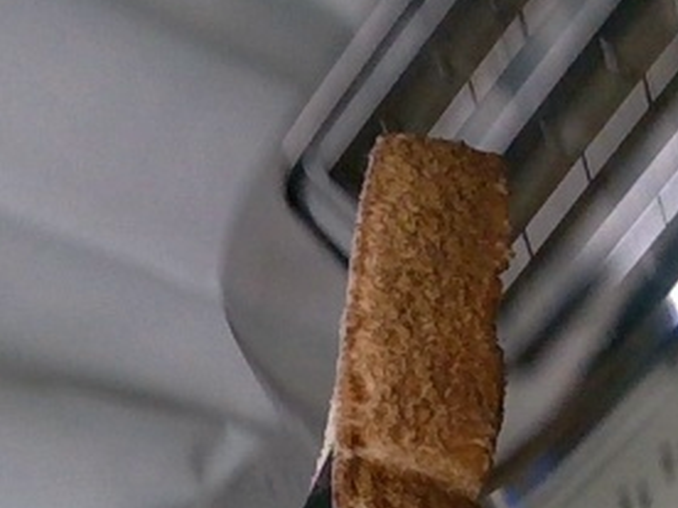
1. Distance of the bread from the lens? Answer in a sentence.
The bread is at a depth of 8.7 centimeters.
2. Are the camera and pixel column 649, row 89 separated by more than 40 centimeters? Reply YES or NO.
NO
